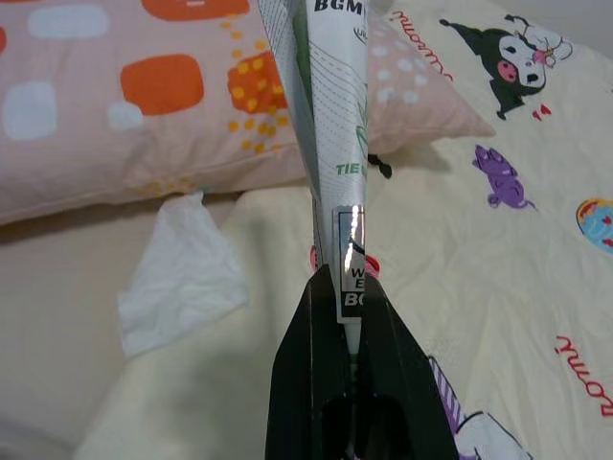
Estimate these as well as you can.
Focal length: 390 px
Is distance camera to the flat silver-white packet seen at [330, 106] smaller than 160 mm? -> Yes.
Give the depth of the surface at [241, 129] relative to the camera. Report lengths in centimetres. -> Roughly 31.5 cm.
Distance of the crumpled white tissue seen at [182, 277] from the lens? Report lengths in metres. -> Roughly 0.293 m.
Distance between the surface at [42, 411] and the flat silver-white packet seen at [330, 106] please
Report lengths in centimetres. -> Roughly 34.2 cm.
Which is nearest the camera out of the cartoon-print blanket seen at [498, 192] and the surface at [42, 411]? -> The surface at [42, 411].
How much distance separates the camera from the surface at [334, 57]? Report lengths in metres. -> Roughly 0.076 m.
